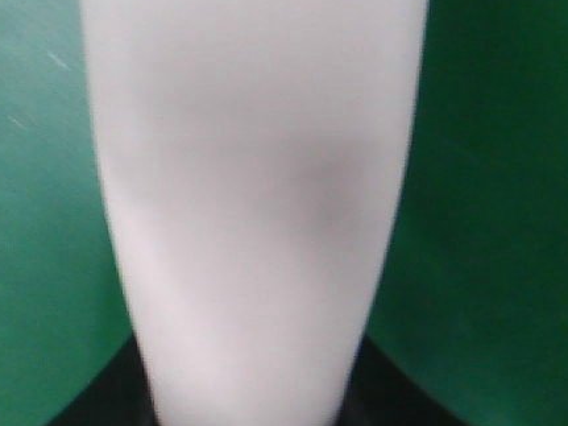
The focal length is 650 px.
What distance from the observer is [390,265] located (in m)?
0.257

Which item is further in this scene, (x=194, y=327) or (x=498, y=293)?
(x=498, y=293)

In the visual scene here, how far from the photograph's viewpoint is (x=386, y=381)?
0.297 feet

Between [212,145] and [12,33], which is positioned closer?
[212,145]

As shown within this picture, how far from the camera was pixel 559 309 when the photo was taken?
0.266 meters

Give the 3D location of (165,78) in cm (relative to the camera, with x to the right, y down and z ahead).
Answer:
(-1.3, -1.5, 7.2)

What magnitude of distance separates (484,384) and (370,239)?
0.211 metres

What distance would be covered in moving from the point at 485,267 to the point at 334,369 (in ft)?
0.626

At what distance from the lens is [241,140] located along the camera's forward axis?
0.074 m

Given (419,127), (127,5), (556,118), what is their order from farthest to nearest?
(556,118), (419,127), (127,5)

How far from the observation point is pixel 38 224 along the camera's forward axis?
255 millimetres

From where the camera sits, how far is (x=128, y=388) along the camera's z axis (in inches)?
3.40

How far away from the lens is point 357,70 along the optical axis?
76 mm

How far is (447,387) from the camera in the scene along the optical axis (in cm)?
27.4

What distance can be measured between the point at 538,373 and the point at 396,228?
0.291ft

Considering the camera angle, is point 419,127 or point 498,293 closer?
point 419,127

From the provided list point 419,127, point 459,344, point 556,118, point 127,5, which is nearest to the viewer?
point 127,5

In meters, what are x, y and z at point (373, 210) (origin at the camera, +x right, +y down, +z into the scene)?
(0.012, 0.000, 0.085)

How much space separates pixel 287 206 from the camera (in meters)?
0.077

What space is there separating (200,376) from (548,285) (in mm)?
215

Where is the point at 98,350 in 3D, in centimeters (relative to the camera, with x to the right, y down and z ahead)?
(-7.7, 5.7, 26.8)

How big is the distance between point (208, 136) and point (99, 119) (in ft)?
0.054

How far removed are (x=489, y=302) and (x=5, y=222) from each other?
0.194 meters
